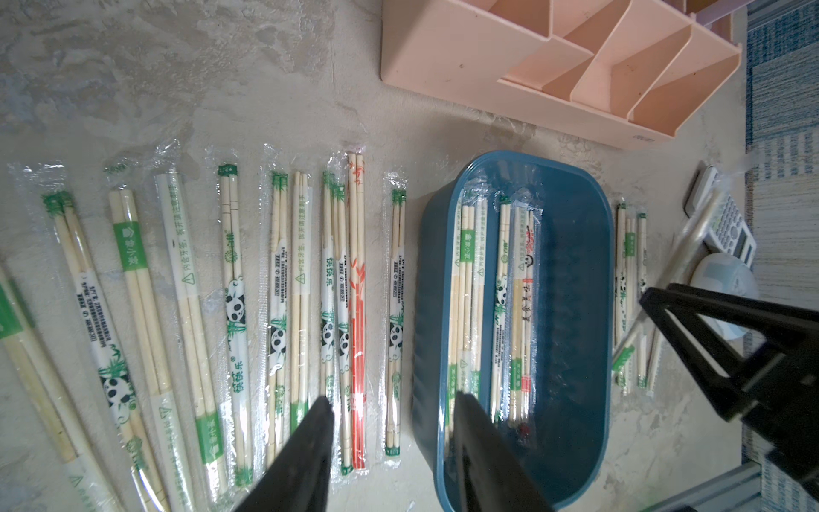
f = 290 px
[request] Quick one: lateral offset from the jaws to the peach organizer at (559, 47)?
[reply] Right: 4.9 in.
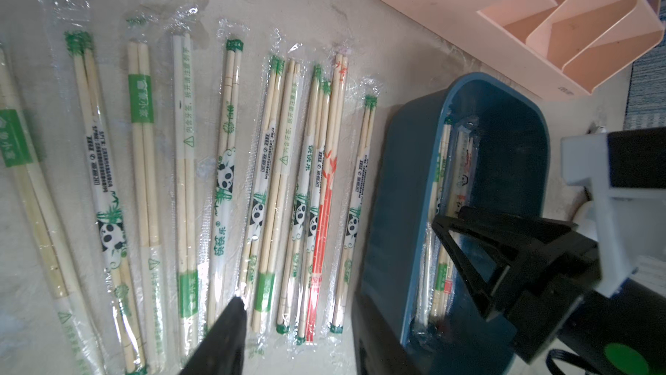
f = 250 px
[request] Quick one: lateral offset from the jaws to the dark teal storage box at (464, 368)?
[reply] Right: 6.0 in.
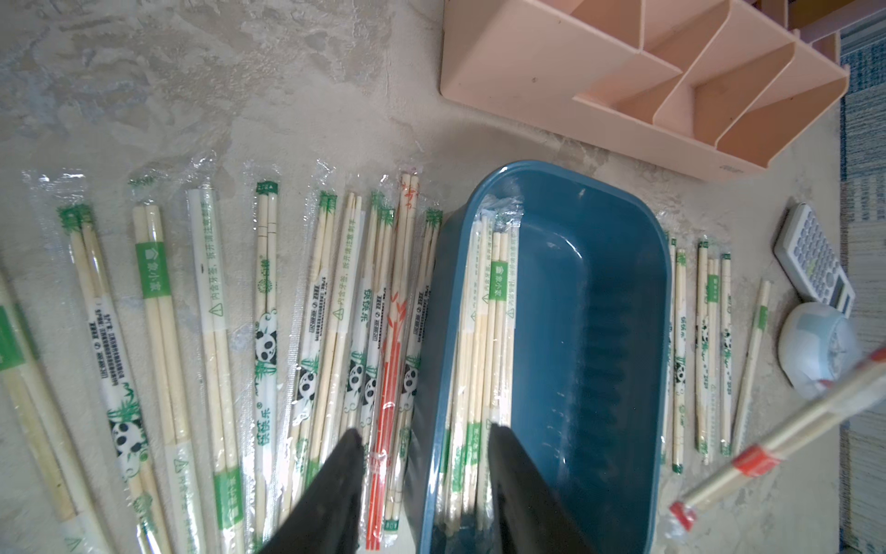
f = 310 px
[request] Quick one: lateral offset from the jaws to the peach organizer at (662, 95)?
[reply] Right: 6.7 in.
